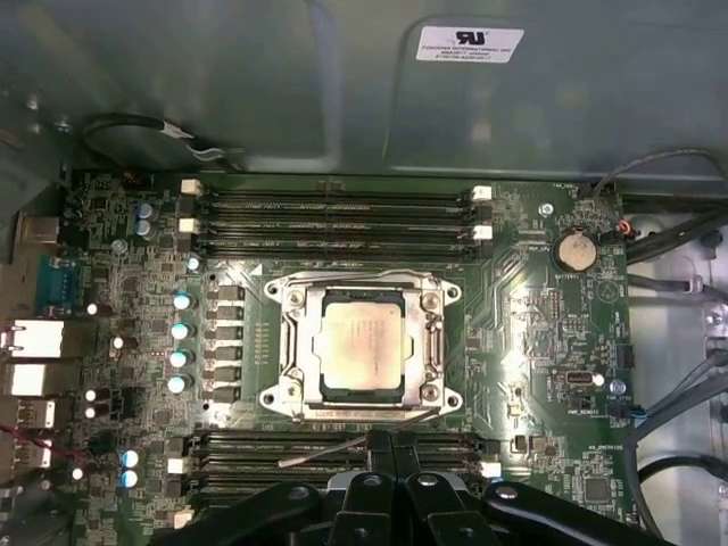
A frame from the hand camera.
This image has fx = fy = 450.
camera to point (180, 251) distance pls Point (180, 251) sits about 8.7 inches away.
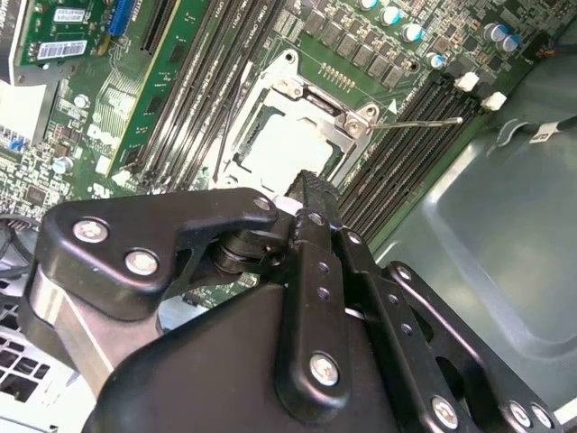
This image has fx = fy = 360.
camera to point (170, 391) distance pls Point (170, 391) sits about 2.1 inches away.
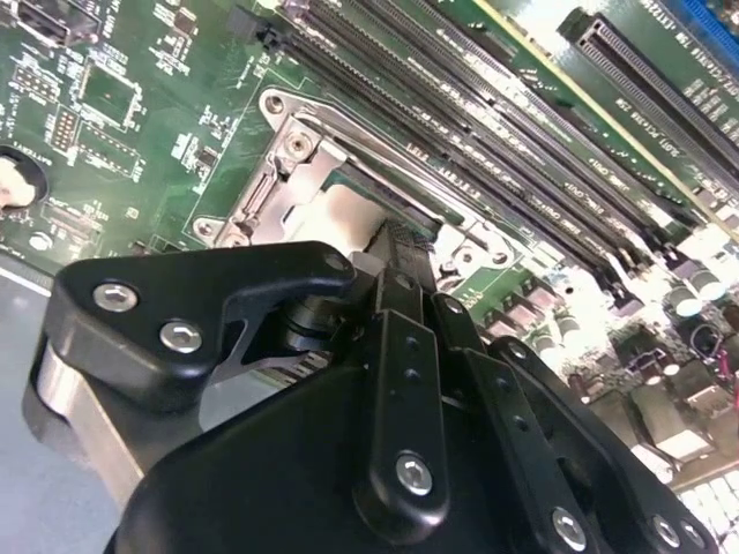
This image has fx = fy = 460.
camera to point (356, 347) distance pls Point (356, 347) sits about 4.0 inches away.
